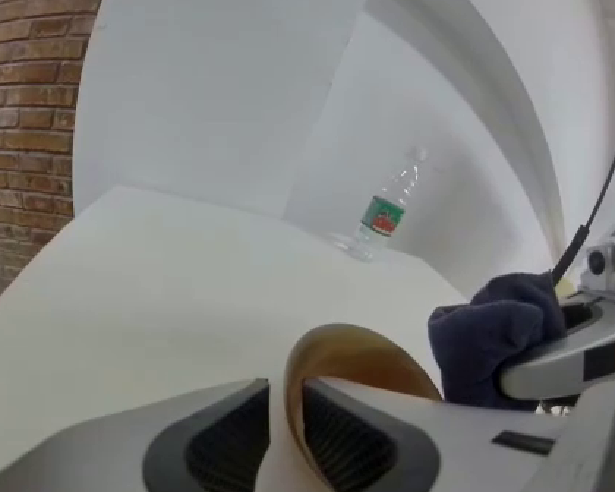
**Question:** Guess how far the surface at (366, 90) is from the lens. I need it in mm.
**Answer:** About 515 mm from the camera.

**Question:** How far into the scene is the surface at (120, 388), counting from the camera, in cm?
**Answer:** Approximately 9 cm.

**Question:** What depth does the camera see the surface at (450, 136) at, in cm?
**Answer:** 67 cm from the camera.

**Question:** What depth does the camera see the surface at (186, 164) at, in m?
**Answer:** Somewhere near 0.33 m.

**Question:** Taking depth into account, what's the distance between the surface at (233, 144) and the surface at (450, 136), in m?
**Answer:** Just about 0.72 m.

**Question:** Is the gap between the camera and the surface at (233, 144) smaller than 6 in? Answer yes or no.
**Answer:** no

